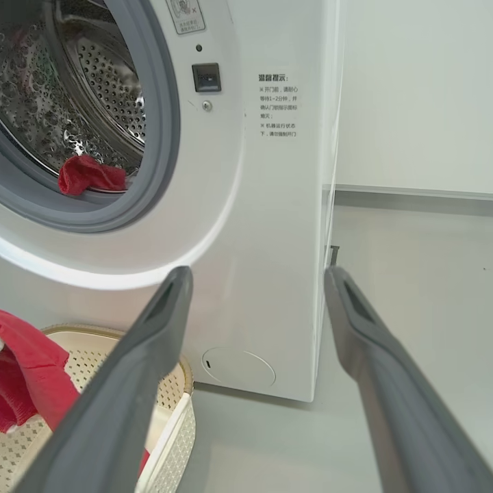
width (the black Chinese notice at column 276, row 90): 3.0cm
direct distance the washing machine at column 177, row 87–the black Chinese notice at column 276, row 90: 8.9cm
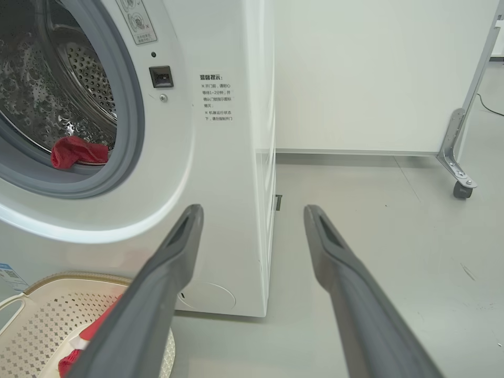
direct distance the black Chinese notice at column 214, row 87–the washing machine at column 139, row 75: 8.4cm
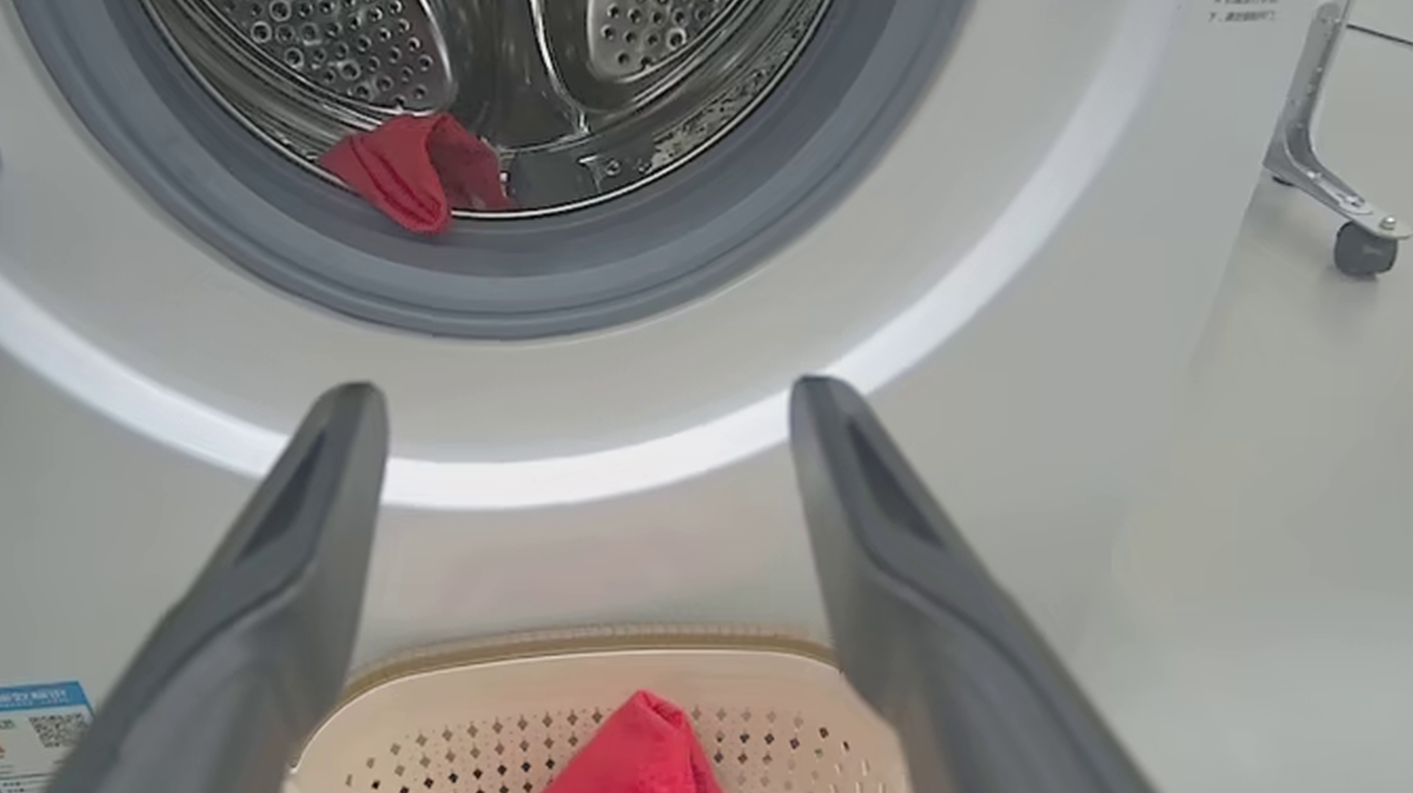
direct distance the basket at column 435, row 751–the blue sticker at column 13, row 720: 20.2cm
